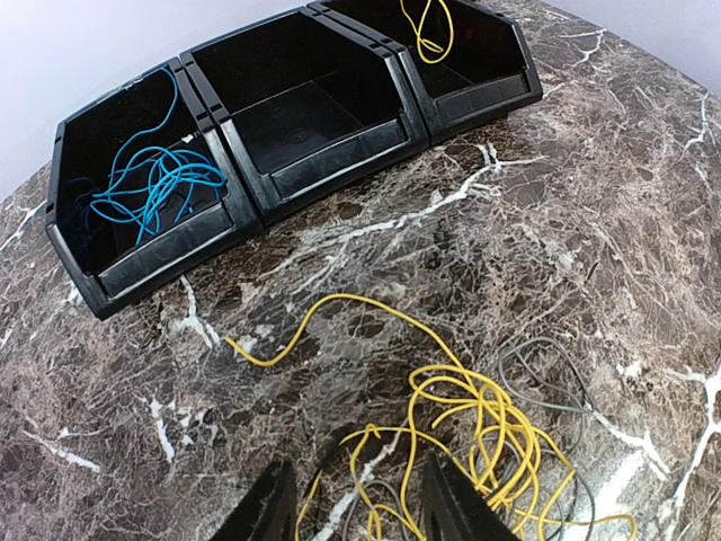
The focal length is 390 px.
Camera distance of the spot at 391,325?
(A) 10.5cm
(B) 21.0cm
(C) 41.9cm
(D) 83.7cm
(B) 21.0cm
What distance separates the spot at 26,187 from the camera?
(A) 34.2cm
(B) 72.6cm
(A) 34.2cm
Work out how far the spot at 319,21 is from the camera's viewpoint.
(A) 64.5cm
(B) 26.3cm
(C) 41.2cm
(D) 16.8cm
(B) 26.3cm
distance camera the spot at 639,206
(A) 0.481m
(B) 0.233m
(B) 0.233m
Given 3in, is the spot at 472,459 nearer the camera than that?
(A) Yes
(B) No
(B) No
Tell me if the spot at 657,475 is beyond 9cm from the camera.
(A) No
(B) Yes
(B) Yes
